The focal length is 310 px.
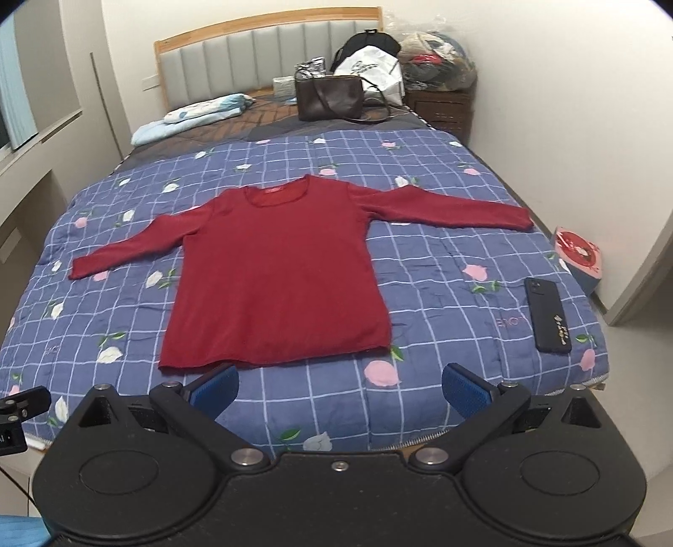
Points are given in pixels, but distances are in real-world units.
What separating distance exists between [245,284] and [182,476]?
0.546 m

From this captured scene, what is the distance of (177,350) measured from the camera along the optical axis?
18.54 inches

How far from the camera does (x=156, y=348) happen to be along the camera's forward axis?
487 millimetres

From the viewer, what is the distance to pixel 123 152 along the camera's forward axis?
180.9 cm

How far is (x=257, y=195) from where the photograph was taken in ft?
2.553

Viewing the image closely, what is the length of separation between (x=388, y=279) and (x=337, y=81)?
3.521 feet

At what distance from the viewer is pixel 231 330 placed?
19.53 inches

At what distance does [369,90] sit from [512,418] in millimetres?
1498

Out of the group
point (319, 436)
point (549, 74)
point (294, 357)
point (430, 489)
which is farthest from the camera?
point (549, 74)

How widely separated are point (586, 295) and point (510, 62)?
4.531 ft

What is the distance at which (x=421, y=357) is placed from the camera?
1.504 ft

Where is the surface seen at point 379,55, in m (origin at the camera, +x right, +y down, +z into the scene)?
(0.208, -1.273, 1.348)

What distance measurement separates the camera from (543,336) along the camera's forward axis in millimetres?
459

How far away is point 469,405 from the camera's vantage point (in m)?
0.101

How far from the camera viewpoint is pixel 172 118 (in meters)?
1.354

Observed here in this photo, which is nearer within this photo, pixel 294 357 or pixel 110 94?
pixel 294 357

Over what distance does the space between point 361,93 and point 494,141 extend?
43.21 inches

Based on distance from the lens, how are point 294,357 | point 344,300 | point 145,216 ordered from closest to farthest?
1. point 294,357
2. point 344,300
3. point 145,216

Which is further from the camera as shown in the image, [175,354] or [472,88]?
[472,88]

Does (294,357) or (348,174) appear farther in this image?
(348,174)

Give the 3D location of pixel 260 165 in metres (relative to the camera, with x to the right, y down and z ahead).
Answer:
(-0.246, -0.382, 0.890)

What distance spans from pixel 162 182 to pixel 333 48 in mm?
1464

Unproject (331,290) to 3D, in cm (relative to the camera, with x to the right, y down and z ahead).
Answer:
(-1.8, 0.1, 54.6)
